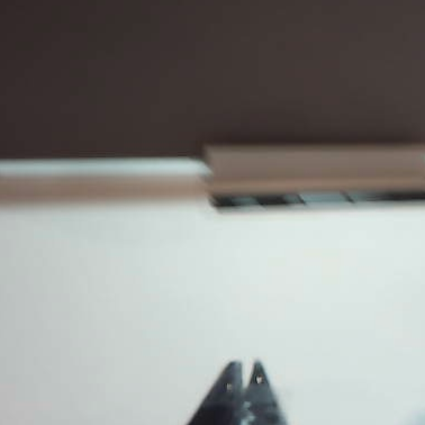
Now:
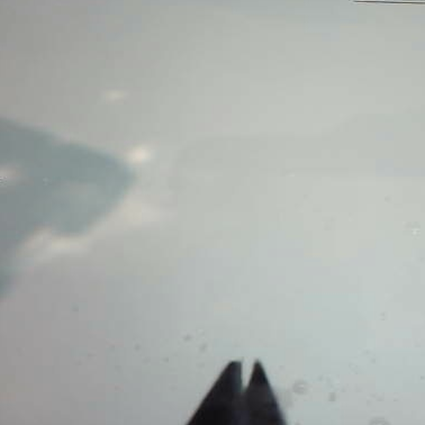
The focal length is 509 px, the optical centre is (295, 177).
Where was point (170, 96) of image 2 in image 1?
[33, 349]
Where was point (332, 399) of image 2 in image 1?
out of view
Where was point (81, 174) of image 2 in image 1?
out of view
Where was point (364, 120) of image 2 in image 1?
[216, 351]
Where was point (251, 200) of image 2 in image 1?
out of view
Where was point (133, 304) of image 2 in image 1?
out of view
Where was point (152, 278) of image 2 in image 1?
out of view
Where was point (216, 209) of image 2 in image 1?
out of view
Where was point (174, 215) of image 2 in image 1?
out of view
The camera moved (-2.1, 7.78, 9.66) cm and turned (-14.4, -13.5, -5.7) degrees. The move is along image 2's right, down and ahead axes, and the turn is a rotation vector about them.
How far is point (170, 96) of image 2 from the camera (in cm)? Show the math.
Same point in image 1: (33, 349)
Lens distortion: small
With the camera's turn undone = (33, 349) rotated by (14.4, 13.5, 5.7) degrees = (171, 189)
Parallax in y = 189 - 96 = 93 px
Pixels from centre = 189 - 177 = 12 px
Depth = (focal length * move down - pixels from centre * move ahead) / parallax = (509 * 7.78 - 12 * 9.66) / 93 = (3960.02 - 115.92) / 93 = 3844.1 / 93 = 41.3 cm
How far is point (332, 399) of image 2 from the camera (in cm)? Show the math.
Same point in image 1: out of view, so can't triangulate
Depth: about 21.8 cm
